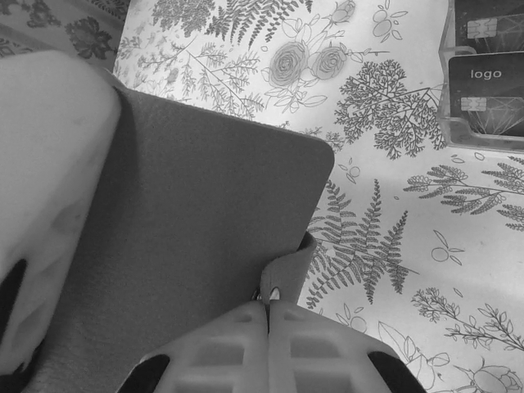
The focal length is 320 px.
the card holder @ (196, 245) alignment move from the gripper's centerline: 0.018 m to the left, 0.027 m up
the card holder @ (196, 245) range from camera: 0.078 m
